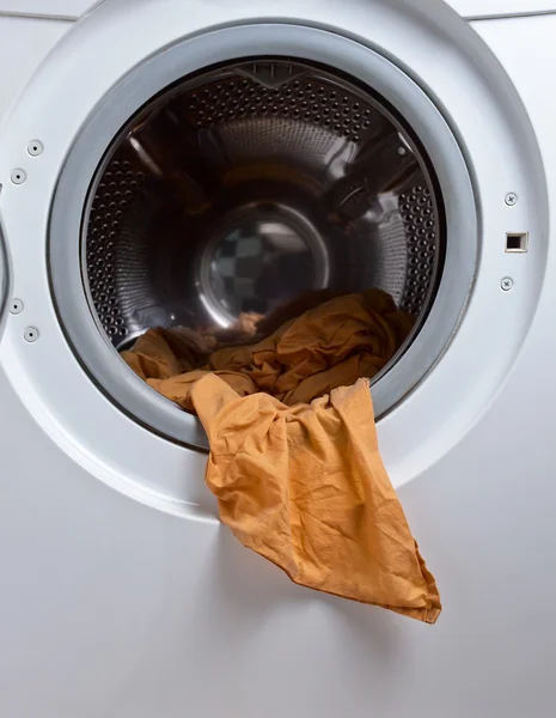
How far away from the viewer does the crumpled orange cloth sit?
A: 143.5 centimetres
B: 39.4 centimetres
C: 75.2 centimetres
C: 75.2 centimetres

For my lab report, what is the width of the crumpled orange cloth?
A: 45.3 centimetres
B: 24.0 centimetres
B: 24.0 centimetres

